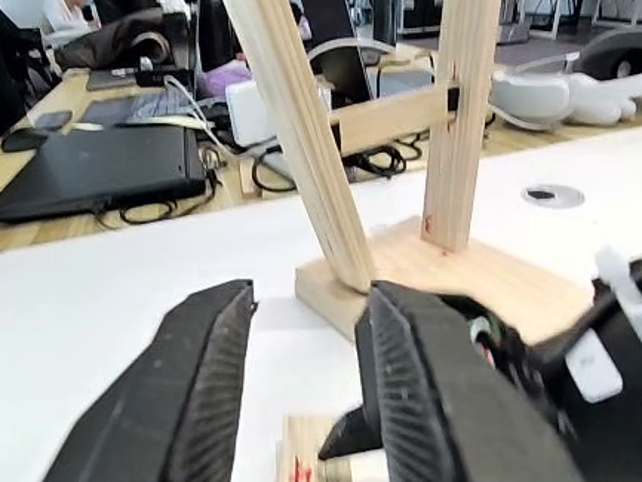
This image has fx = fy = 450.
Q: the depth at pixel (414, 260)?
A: Along the camera's viewing axis, pixel (414, 260) is 34.5 centimeters out.
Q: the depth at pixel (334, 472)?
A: Along the camera's viewing axis, pixel (334, 472) is 20.8 centimeters out.
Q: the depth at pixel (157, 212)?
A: Along the camera's viewing axis, pixel (157, 212) is 54.8 centimeters out.
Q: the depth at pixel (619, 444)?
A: Along the camera's viewing axis, pixel (619, 444) is 11.9 centimeters out.
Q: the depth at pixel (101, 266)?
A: Along the camera's viewing axis, pixel (101, 266) is 42.7 centimeters out.
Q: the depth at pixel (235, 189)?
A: Along the camera's viewing axis, pixel (235, 189) is 60.0 centimeters out.
